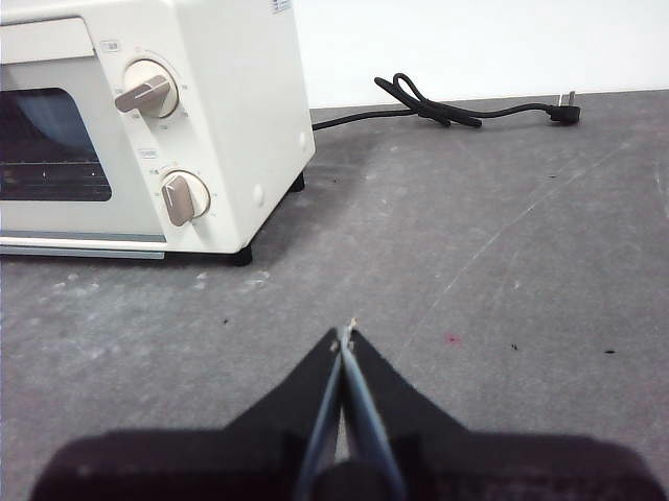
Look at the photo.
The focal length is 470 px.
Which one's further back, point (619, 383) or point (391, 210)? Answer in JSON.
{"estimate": "point (391, 210)"}

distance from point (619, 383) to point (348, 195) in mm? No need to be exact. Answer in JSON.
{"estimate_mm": 303}

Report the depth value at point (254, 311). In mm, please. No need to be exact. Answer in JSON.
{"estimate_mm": 344}

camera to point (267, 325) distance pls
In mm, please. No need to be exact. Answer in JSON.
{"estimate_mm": 330}

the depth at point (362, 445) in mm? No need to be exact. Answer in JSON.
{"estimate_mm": 97}

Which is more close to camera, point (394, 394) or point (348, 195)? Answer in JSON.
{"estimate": "point (394, 394)"}

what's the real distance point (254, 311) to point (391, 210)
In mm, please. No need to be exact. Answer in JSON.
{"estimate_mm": 177}

